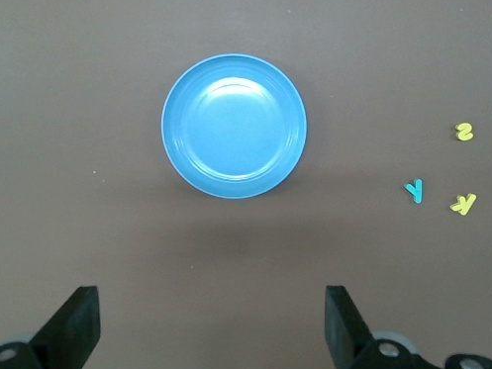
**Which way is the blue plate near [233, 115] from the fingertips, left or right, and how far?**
right by 3 mm

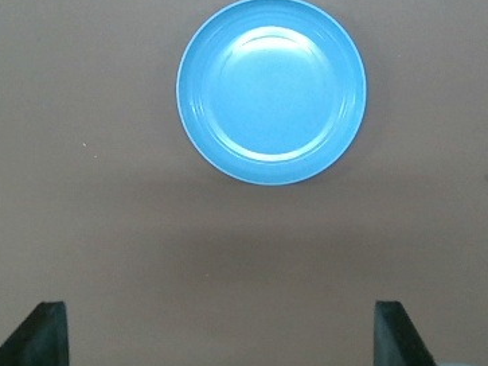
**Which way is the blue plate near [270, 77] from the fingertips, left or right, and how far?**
right by 26 mm

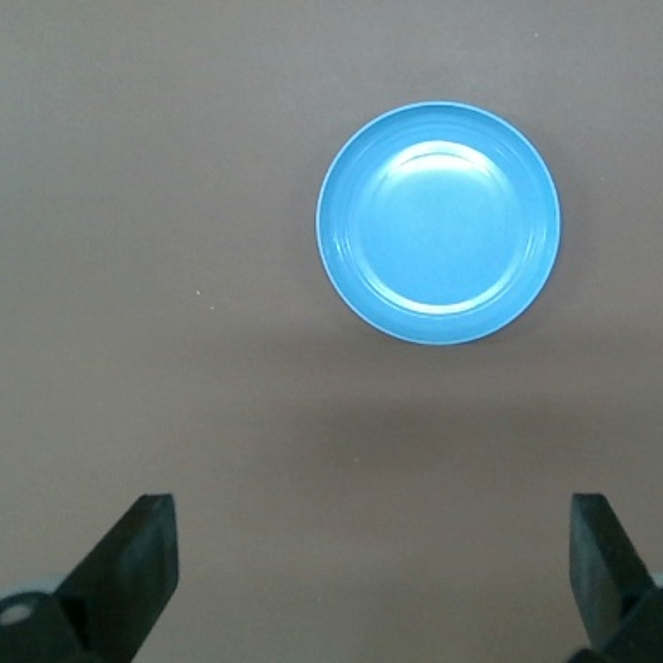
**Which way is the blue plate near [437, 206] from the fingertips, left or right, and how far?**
right by 26 mm

